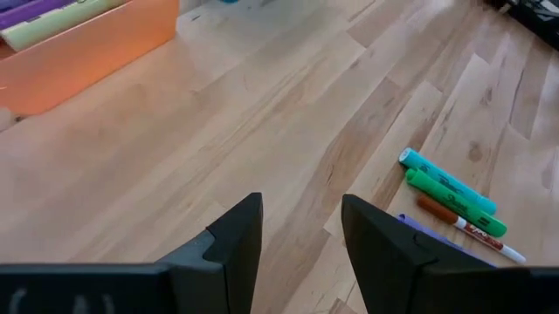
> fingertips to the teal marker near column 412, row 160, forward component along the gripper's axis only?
about 19.8 cm
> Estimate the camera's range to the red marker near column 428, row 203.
about 30.0 cm
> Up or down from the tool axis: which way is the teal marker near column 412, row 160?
down
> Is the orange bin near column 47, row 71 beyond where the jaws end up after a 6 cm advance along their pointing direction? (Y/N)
Y
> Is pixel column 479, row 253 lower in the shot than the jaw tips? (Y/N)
Y
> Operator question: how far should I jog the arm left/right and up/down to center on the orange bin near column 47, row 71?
18.5 cm left / 4.6 cm up
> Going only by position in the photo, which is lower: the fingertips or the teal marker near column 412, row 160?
the fingertips
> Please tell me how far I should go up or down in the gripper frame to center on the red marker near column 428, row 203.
9.1 cm down
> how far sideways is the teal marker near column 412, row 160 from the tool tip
13.5 cm right
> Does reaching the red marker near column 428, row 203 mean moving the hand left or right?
right
